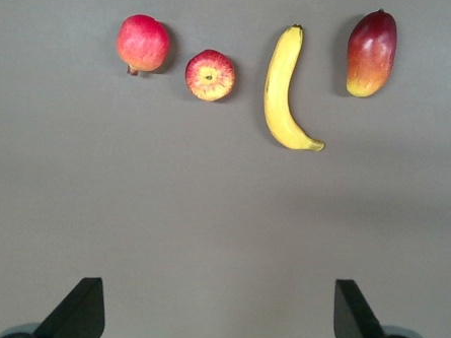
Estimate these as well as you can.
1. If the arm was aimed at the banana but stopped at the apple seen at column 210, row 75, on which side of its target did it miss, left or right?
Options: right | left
left
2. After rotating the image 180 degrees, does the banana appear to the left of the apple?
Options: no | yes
yes
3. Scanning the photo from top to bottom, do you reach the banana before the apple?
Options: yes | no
no
